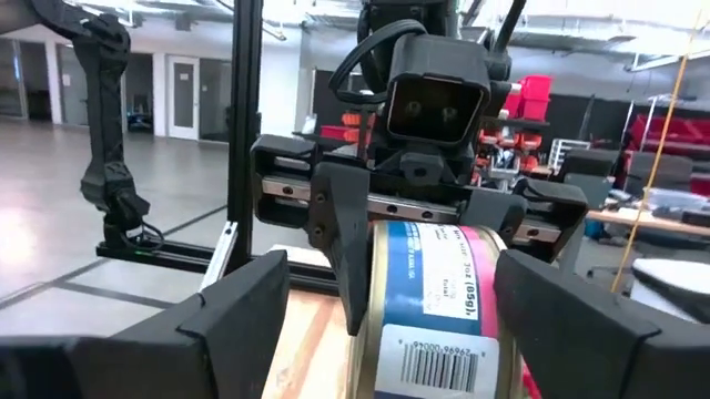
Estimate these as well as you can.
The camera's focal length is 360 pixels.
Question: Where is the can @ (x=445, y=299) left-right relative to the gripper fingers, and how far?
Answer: 1.6 cm to the right

